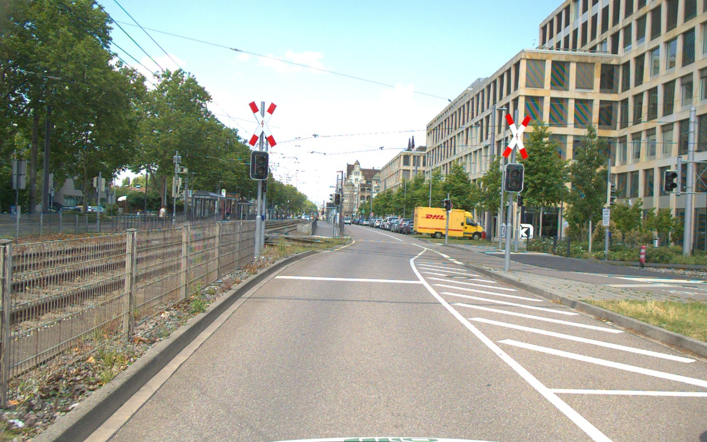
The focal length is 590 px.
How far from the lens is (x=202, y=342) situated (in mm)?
7010

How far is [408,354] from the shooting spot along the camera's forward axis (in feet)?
21.7

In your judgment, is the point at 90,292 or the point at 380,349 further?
the point at 380,349

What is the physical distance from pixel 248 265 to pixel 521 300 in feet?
22.2

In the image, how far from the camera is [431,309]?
9.85 metres

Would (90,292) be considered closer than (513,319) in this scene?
Yes

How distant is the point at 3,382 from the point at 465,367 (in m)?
4.11

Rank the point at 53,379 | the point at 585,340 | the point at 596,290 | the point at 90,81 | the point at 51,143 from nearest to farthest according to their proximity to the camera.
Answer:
1. the point at 53,379
2. the point at 585,340
3. the point at 596,290
4. the point at 90,81
5. the point at 51,143

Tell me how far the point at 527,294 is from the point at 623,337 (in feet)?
14.8

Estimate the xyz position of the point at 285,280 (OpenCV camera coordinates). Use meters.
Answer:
(-1.69, 1.37, 13.65)

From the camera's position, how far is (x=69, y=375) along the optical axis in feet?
15.6

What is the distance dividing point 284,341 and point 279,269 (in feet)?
29.3

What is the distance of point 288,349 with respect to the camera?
6.72 meters

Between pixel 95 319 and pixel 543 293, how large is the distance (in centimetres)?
960

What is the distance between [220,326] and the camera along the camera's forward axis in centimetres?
796

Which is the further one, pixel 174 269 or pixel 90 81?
pixel 90 81

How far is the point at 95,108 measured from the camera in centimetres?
4484

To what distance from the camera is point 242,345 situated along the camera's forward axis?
686 centimetres

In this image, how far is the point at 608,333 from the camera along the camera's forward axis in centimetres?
803

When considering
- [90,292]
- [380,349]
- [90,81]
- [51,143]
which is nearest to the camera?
[90,292]

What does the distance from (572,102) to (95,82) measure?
156ft

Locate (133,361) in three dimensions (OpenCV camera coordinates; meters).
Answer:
(-2.05, 1.25, 5.39)

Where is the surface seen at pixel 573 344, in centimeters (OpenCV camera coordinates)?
(264, 149, 731)
